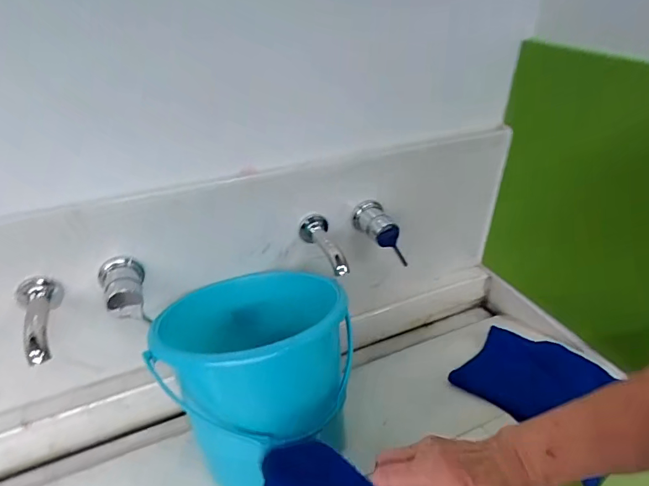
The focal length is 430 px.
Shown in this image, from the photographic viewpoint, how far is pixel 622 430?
373 millimetres

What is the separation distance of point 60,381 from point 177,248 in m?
0.262

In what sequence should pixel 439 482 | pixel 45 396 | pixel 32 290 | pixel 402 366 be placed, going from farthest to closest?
pixel 402 366, pixel 45 396, pixel 32 290, pixel 439 482

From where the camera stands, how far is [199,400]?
0.500 m

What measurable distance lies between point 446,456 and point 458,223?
58.3cm

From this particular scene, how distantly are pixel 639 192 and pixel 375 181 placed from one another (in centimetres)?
56.7

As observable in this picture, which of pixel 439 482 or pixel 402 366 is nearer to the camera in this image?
pixel 439 482

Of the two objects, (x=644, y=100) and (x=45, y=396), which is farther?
(x=644, y=100)

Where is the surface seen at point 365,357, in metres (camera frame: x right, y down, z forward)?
(0.082, 0.227, 0.855)

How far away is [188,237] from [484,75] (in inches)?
22.06

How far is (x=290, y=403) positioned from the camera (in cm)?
52.7

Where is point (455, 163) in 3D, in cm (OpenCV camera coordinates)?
(23.8, -14.5, 78.6)

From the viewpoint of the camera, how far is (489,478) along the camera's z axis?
1.183 feet

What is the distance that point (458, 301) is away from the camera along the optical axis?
94.1 centimetres

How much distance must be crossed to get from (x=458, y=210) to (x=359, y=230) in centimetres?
23.9

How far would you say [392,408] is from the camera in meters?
0.863

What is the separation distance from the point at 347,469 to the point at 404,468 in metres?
0.051

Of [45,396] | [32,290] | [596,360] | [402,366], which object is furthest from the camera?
[402,366]

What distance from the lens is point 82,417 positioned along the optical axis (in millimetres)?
663

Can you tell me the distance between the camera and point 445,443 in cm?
39.4

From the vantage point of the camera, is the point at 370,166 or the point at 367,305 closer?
the point at 370,166

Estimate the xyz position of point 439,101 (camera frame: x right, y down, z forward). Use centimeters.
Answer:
(19.5, -24.1, 73.5)

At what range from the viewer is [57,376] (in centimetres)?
64.8
